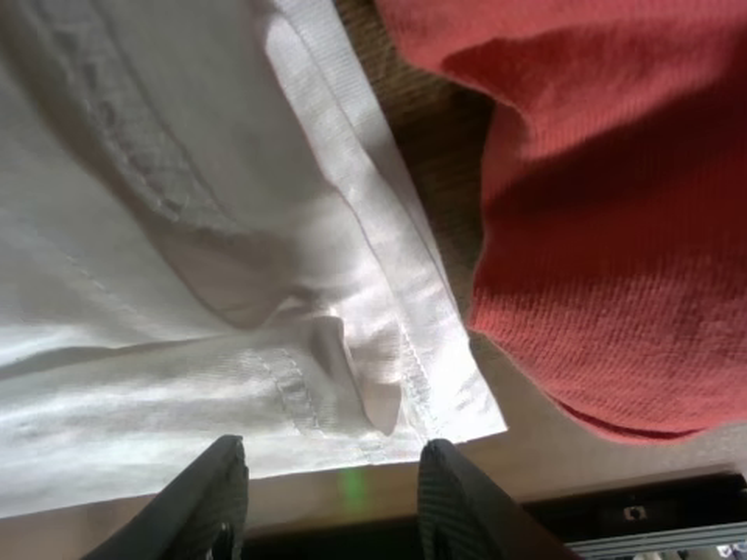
Please say whether the white cloth at (140, 274) lies to the right of the robot's hand.
=> no
In the approach direction, what's the distance between the fingertips and the white cloth at (140, 274)?
=> 1.3 cm
